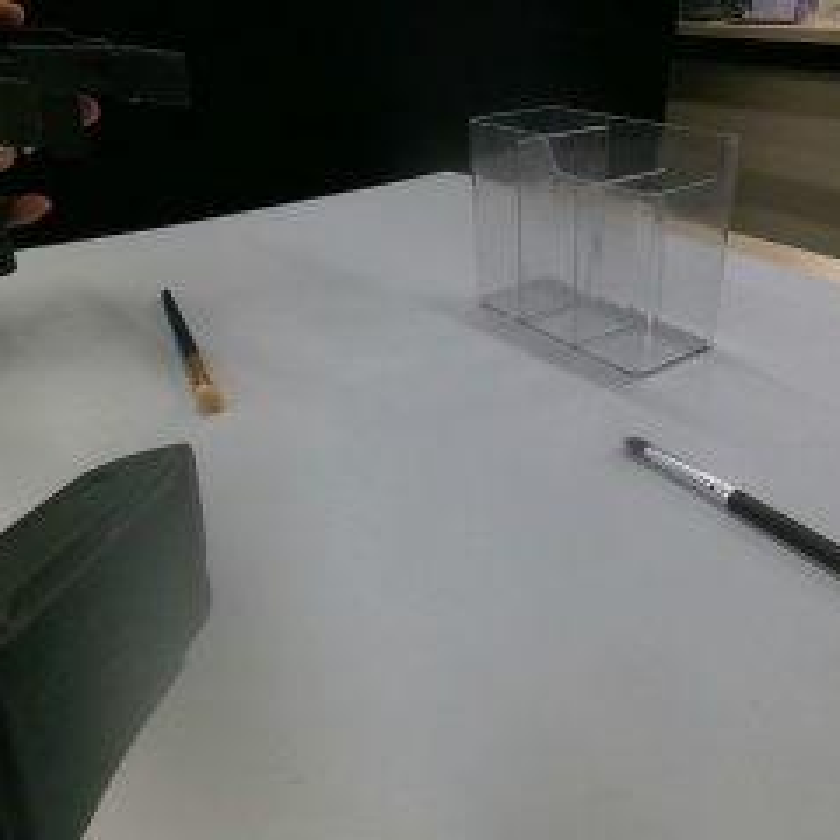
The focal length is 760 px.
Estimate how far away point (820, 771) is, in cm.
17.8
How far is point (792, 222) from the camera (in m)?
1.608
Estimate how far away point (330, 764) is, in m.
0.184
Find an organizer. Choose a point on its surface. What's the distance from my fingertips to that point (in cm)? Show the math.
Where the fingertips would meet: at (566, 462), depth ≈ 11.2 cm
Organizer: at (603, 190), depth ≈ 32.4 cm
Ahead = object depth - fingertip depth = 32.4 - 11.2 = 21.2 cm
Right of the fingertips ≈ 3.3 cm
Down from the fingertips ≈ -10.3 cm
Straight-line distance = sqrt(ahead^2 + right^2 + down^2) = sqrt(21.2^2 + 3.3^2 + (-10.3)^2) = 23.8 cm
